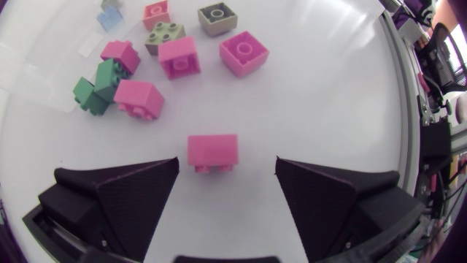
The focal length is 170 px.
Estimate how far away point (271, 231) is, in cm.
11.3
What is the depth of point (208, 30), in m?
0.153
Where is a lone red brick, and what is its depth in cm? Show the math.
Location: (212, 149)
Edge pixels: (187, 154), (237, 152)
Size in the image = √((237 − 187)² + (154 − 152)²) = 50 px
Actual size ≈ 3.1 cm
Depth = focal length × actual size / size in the image = 170 × 3.1 / 50 = 10.5 cm
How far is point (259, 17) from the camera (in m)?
0.174
